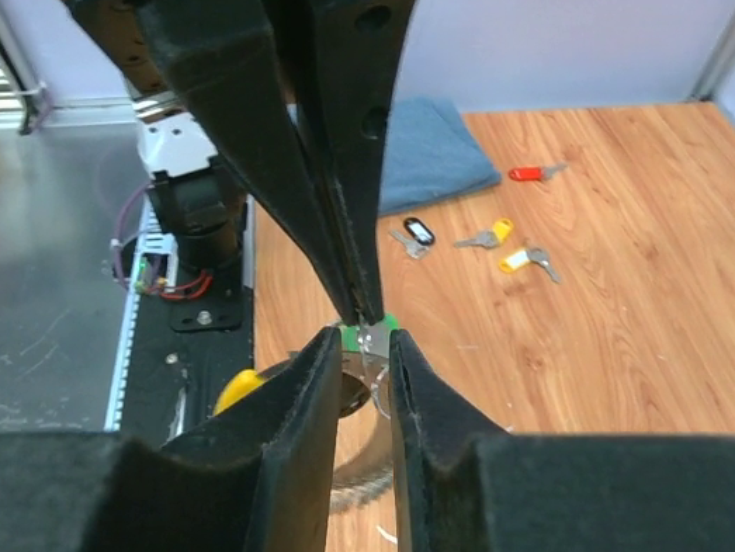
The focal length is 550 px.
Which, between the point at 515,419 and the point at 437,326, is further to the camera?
the point at 437,326

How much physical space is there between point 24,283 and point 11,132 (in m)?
0.276

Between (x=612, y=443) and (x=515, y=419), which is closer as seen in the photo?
(x=612, y=443)

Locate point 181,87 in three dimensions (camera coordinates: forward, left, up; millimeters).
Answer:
(101, 34, 35)

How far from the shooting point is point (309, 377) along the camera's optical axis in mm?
106

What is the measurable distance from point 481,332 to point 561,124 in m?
0.396

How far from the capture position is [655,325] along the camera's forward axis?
22.60 inches

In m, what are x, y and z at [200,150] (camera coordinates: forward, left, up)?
(0.477, 0.145, 0.108)

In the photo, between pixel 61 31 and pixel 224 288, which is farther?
pixel 61 31

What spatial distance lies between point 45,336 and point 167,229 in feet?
0.551

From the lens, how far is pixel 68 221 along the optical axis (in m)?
0.646

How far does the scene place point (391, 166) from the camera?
0.696 m

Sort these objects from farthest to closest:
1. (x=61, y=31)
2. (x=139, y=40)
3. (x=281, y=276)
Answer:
1. (x=61, y=31)
2. (x=281, y=276)
3. (x=139, y=40)

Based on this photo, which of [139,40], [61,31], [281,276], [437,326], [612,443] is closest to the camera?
[612,443]

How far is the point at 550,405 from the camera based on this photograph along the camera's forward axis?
51.5 cm

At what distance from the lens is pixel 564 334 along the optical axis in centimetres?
56.4

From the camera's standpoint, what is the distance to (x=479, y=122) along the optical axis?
786 mm

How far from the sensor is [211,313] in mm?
565

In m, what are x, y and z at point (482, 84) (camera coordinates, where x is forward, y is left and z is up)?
(0.833, -0.178, 0.295)

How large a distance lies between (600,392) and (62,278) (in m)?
0.569

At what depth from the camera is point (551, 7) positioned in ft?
2.452

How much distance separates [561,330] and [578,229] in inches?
6.09

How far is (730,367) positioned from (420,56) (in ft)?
1.843
